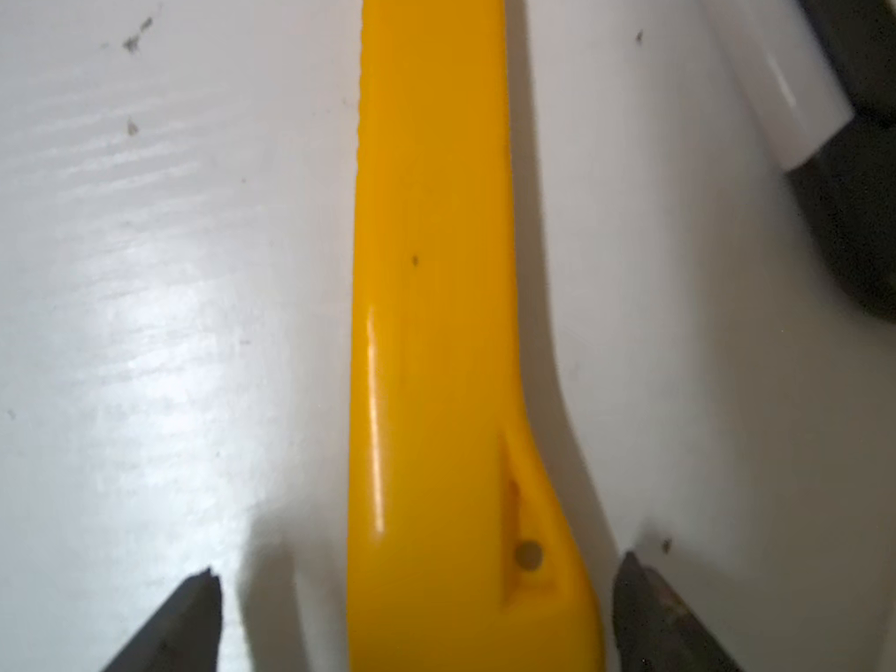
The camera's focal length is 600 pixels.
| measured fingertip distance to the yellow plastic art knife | 1.4cm |
